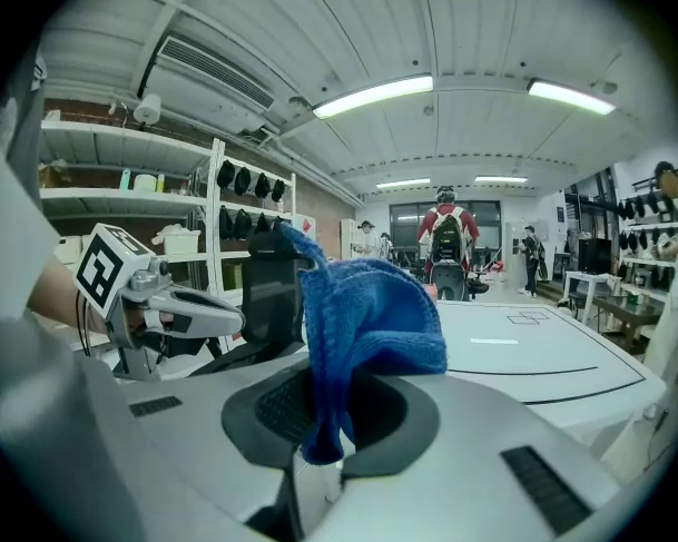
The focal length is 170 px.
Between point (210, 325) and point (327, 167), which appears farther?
point (327, 167)

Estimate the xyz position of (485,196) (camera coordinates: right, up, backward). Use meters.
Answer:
(4.304, 2.173, -3.754)

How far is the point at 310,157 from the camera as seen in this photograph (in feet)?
10.068

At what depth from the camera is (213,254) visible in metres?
1.174

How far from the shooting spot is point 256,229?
5.154 feet

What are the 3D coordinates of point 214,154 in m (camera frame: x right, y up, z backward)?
(-1.054, 0.988, -1.050)

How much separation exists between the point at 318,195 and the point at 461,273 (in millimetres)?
3387

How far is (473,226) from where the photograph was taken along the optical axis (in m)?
1.337

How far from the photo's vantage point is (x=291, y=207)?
198.3 cm

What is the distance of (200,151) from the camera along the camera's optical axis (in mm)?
941

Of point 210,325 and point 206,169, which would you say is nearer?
point 210,325

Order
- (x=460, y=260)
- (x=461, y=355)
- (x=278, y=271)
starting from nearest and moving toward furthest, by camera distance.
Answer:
(x=461, y=355) < (x=278, y=271) < (x=460, y=260)

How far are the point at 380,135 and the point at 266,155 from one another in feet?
6.228

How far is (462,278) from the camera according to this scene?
136.2cm

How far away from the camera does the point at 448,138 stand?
7.046 ft

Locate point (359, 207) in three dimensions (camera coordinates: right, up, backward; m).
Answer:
(0.670, 2.120, -5.387)

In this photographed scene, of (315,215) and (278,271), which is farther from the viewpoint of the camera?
(315,215)

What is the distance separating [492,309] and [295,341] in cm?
89.6

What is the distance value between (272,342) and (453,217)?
1.703 meters

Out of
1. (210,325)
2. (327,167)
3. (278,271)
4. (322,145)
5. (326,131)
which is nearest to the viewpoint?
(210,325)

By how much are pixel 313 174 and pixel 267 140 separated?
1215 millimetres

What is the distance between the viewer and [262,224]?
1546 millimetres

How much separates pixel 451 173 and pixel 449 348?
471.0 centimetres
